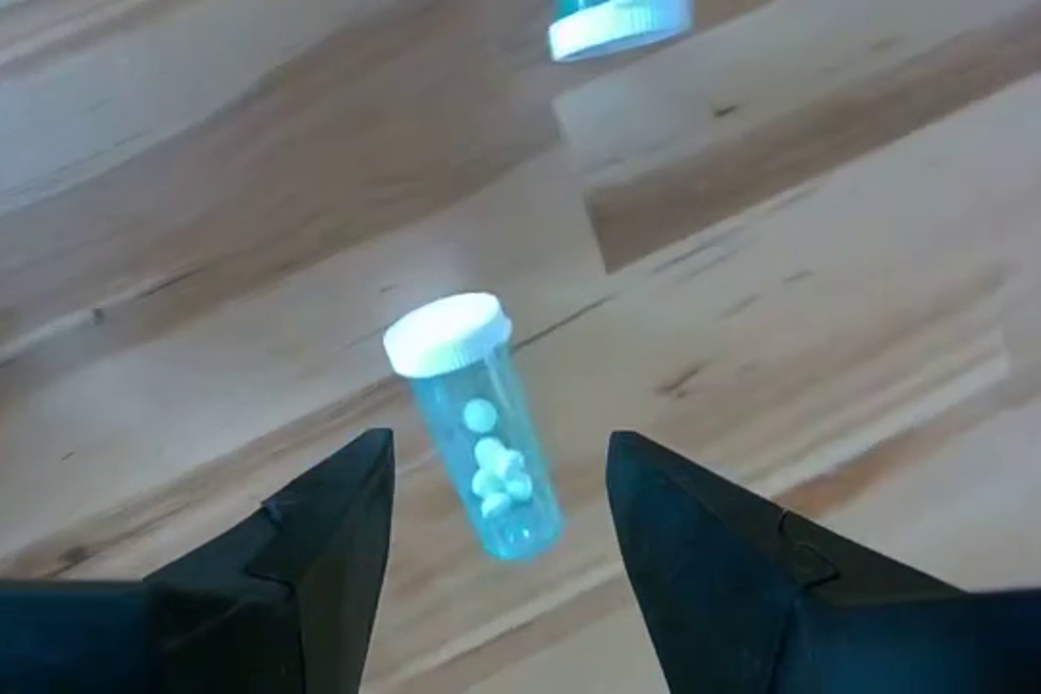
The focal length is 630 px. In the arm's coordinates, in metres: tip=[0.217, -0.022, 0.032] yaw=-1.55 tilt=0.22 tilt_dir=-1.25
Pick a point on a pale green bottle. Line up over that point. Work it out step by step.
Pale green bottle: pixel (480, 434)
Going straight down, the gripper lands at: (462, 384)
Gap right in the picture ≈ 0.006 m
Gap up in the picture ≈ -0.014 m
Picture right, in the arm's axes = (cos(yaw), sin(yaw)) = (cos(-1.55), sin(-1.55)) = (0.021, -1.000)
Picture up, in the arm's axes = (-sin(yaw), cos(yaw)) = (1.000, 0.021)
Move = gap right × picture right + gap up × picture up = 0.006 × (0.021, -1.000) + (-0.014) × (1.000, 0.021) = (-0.014, -0.006) m
New position = tip + move = (0.217, -0.022) + (-0.014, -0.006) = (0.203, -0.028) m
Length of the move = √((-0.014)² + (-0.006)²) = 0.015 m
Lined up before moving (within 0.02 m)? 0.015 < 0.02, so yes
